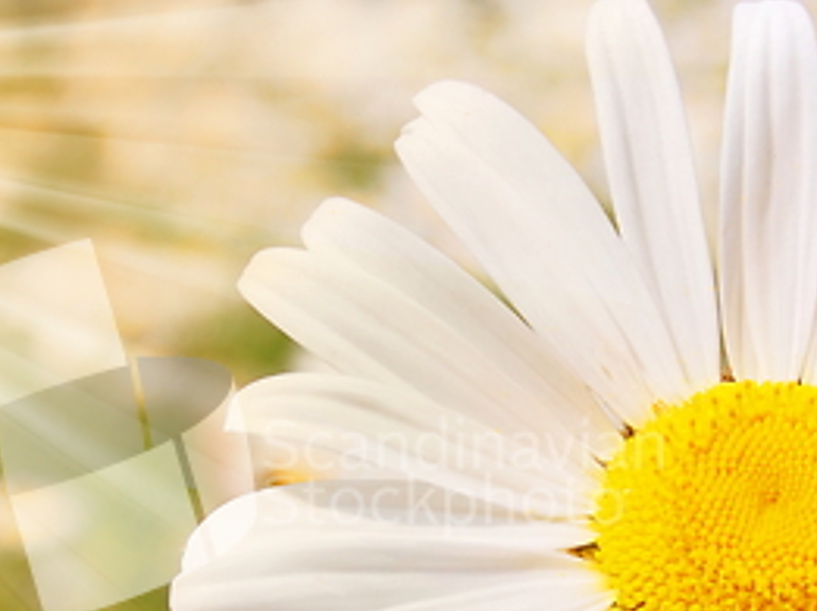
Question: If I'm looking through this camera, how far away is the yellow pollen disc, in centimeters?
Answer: 8.7

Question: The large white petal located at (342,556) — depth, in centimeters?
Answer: 8.3

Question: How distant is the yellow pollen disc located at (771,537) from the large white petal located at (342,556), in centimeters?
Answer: 2.2

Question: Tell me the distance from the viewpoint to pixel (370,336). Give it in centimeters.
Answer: 8.7

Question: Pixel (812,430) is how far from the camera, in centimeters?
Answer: 9.1

